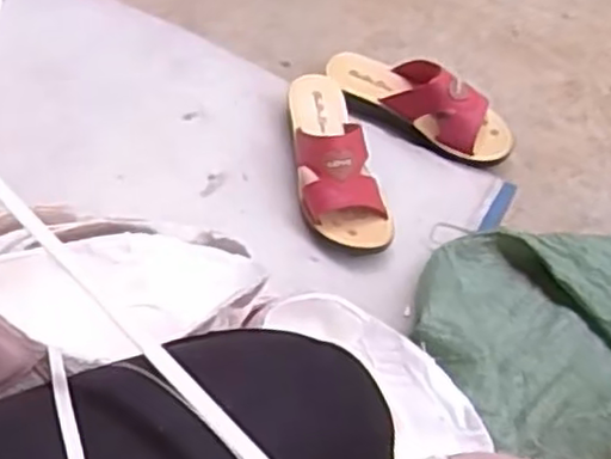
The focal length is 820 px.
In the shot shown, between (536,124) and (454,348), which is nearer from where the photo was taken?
(454,348)

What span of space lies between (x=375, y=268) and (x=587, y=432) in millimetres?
255

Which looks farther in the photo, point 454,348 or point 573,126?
point 573,126

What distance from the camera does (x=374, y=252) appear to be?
86.0 cm

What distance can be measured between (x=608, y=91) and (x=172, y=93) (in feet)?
1.744

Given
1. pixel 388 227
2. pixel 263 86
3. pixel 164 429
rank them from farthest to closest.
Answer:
pixel 263 86 → pixel 388 227 → pixel 164 429

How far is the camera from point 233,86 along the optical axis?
38.05 inches

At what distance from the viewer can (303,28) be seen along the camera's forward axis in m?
1.050

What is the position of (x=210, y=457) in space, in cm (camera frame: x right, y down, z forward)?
(-4.2, 10.1, 36.3)

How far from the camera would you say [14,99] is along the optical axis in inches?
36.83

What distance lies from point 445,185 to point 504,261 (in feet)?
0.362

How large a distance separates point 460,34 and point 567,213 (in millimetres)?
272

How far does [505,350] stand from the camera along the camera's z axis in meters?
0.818

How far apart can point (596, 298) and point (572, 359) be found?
0.072 meters

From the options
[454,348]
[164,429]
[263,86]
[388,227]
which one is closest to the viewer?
[164,429]

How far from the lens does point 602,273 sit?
86.6cm

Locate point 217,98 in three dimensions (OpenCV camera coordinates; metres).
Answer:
(-0.102, -0.153, 0.957)

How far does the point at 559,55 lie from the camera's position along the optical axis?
3.484 feet

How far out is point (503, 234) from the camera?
87.2 cm

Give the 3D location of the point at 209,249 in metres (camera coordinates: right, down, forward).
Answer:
(-0.071, 0.015, 0.605)

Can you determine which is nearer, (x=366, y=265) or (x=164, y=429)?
(x=164, y=429)

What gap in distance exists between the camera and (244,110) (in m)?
0.947

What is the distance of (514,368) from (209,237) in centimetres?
36.7
